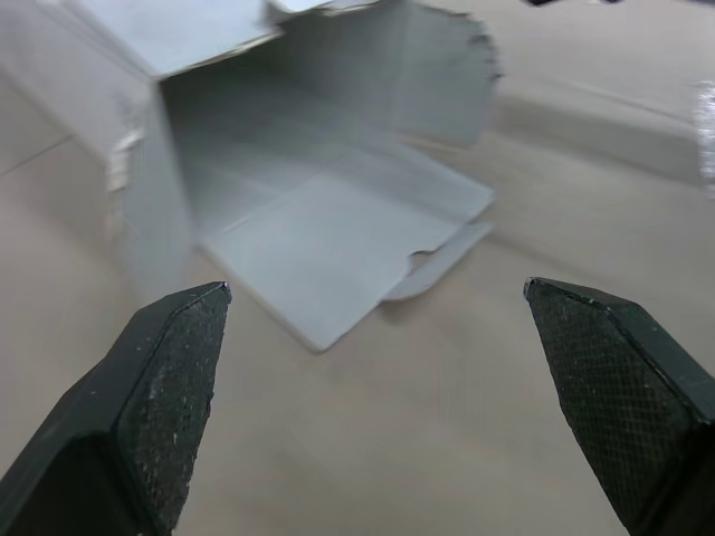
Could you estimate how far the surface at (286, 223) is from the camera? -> I'd say 232 millimeters.
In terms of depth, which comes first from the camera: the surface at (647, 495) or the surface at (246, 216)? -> The surface at (647, 495) is closer.
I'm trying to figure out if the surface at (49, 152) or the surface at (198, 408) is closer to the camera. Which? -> The surface at (198, 408) sits closer.
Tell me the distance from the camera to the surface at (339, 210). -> Close to 241 millimeters.
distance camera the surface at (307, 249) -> Looks like 221 millimeters.
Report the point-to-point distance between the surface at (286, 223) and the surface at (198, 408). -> Just about 161 millimeters.
